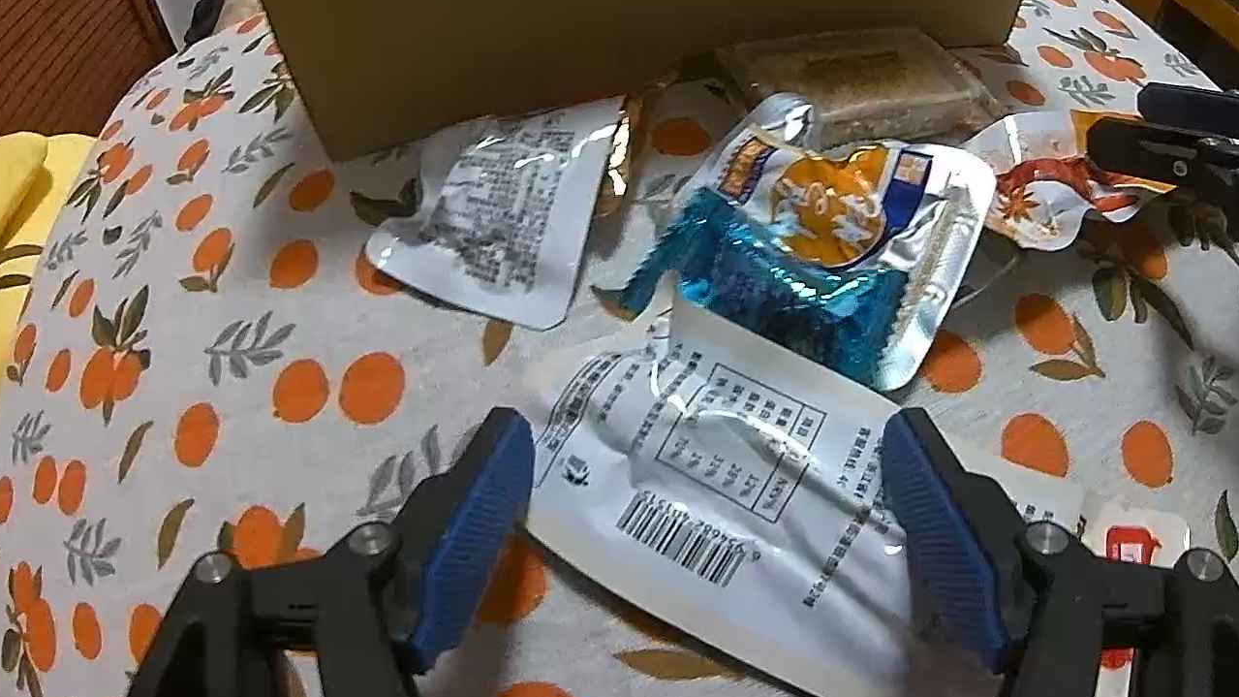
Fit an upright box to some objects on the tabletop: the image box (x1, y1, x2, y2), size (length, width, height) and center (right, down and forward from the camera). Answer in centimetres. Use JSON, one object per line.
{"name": "white snack packet", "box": [365, 97, 624, 330], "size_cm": [6.5, 6.4, 2.1], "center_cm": [-3.7, -4.4, 16.8]}

